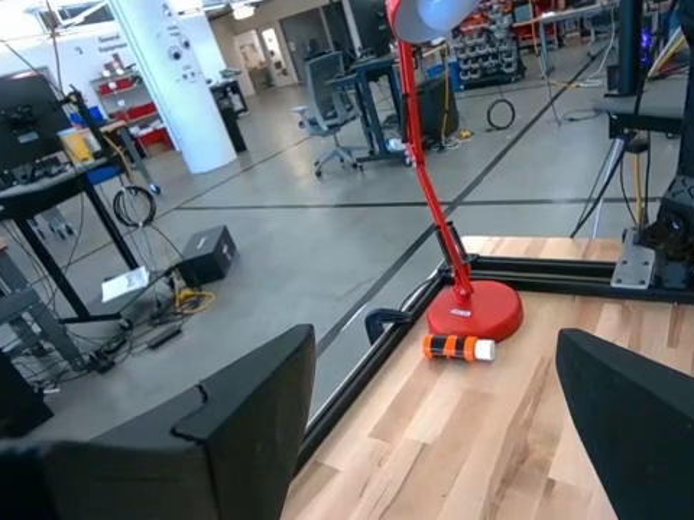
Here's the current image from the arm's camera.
Let me know the depth of the point at (126, 88). Report lengths in metres. Use a full sentence.
Answer:
The z-distance from the camera to the point at (126, 88) is 5.85 meters.
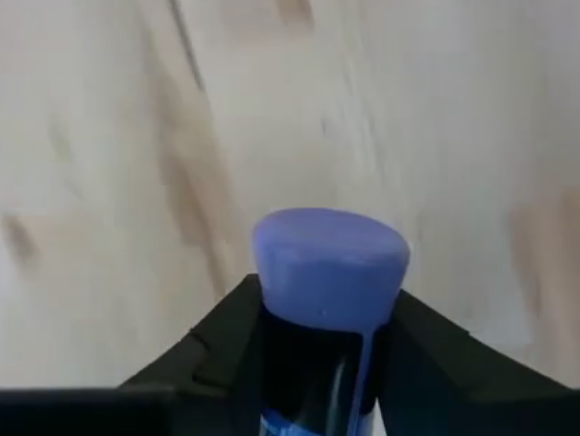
Let me know the depth of the point at (397, 215). Report lengths in metres. Use a full sentence.
Answer:
The z-distance from the camera to the point at (397, 215) is 0.16 meters.
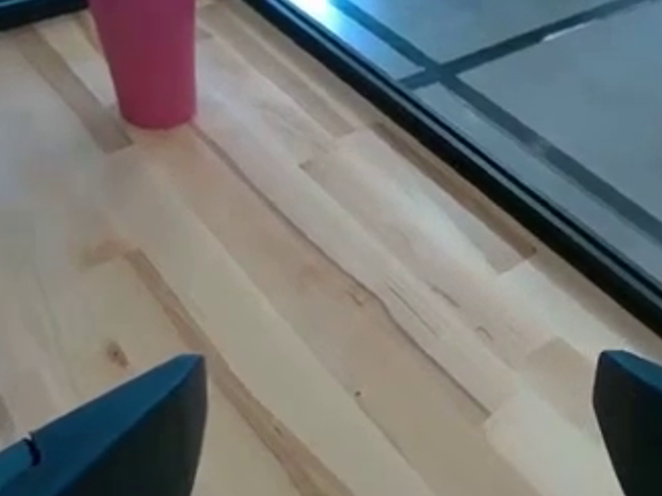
Let me know the depth of the point at (310, 5). Report lengths in metres. Use a full sentence.
Answer:
The z-distance from the camera to the point at (310, 5) is 2.36 meters.
